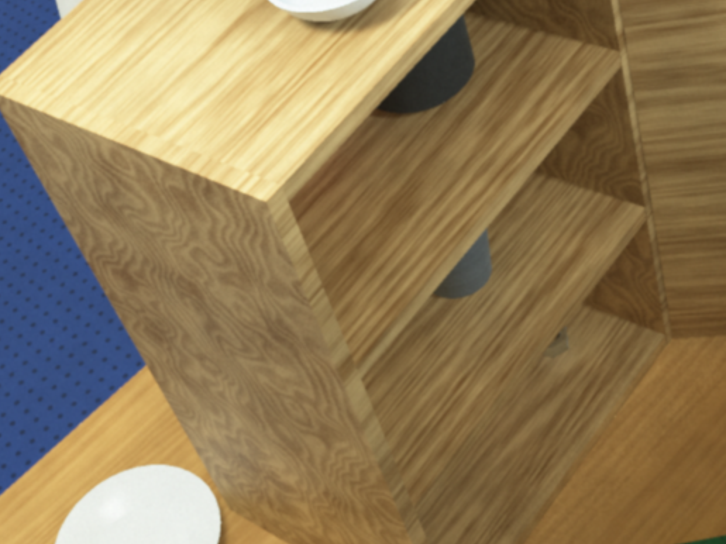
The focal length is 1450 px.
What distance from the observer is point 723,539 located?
1054mm

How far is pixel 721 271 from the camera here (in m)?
1.147

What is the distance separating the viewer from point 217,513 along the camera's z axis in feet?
3.908

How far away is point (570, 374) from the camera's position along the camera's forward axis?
120.4cm

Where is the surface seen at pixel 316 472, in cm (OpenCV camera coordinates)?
(-3.2, 13.9, 100.4)

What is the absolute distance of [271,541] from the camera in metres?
1.182

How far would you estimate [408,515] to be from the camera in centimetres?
96.7

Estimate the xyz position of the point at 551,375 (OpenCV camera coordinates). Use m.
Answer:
(0.156, 0.085, 1.207)

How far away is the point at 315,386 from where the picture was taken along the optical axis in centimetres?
88.8

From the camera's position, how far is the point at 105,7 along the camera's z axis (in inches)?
35.48

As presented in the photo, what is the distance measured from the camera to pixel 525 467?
115.4cm

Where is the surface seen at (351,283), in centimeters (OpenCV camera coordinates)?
(-0.7, 0.7, 90.5)
